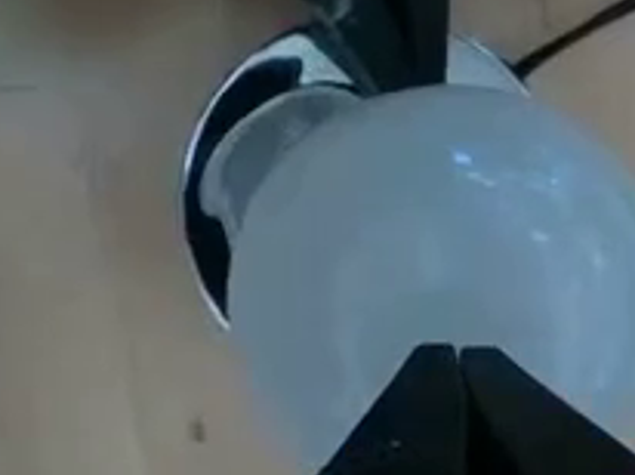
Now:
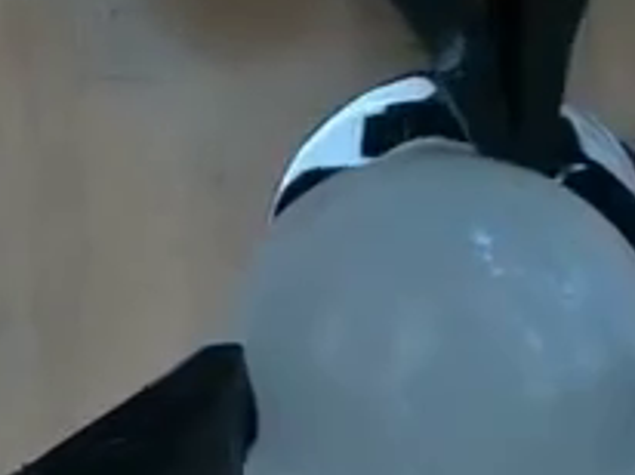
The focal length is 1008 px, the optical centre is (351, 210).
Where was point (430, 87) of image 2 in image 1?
[304, 41]
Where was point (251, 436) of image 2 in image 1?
moved
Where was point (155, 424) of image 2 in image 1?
on the gripper
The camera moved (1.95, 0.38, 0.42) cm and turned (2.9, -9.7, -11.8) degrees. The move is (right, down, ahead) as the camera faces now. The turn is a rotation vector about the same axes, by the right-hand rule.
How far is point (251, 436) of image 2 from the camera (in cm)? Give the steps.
Same point in image 1: it moved, so can't triangulate
Depth ≈ 11.4 cm
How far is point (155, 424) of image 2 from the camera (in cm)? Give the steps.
Same point in image 1: it moves with the camera, so can't triangulate
Depth ≈ 8.5 cm
